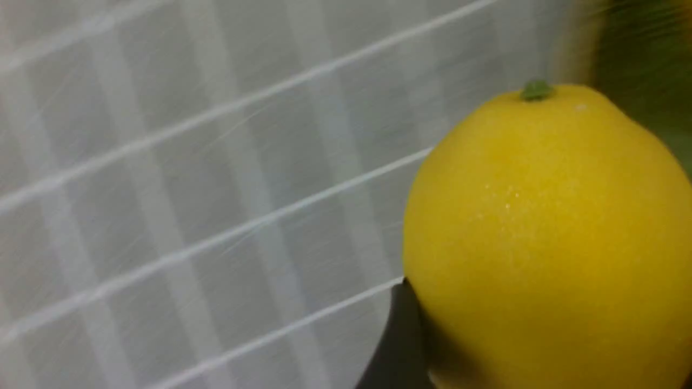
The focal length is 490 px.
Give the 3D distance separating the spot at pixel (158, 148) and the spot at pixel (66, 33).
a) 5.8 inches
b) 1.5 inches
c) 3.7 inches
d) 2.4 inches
d
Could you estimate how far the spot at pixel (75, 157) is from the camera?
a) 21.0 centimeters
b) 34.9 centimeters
a
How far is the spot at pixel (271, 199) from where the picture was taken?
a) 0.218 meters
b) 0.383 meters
a
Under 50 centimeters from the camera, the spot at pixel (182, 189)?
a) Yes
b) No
a
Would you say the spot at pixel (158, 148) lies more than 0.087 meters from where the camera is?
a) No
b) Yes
b
